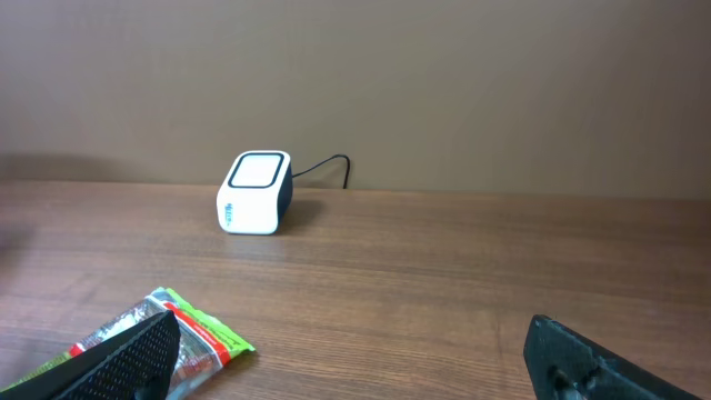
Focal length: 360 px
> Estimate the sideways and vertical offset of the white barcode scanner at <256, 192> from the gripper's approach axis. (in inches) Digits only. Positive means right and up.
-5.3, -5.0
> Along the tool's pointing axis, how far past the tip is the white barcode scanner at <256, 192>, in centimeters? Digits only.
38.3
